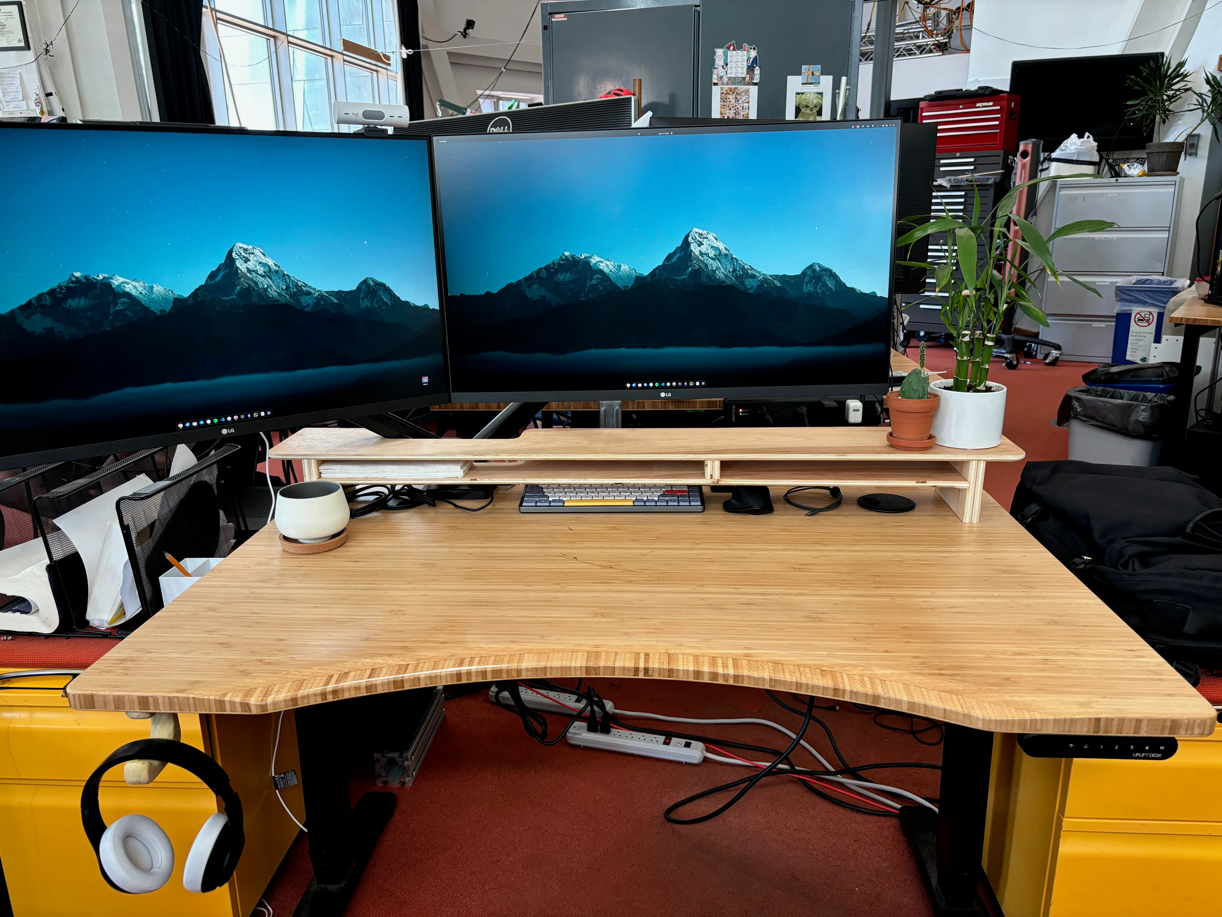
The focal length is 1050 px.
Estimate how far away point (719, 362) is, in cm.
155.8
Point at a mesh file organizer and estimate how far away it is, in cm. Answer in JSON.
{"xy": [63, 545], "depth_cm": 142.3}
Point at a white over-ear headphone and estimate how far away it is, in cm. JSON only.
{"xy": [146, 838], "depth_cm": 119.3}
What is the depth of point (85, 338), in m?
1.305
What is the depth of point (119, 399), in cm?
134.1
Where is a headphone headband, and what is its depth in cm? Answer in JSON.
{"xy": [169, 757], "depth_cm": 111.5}
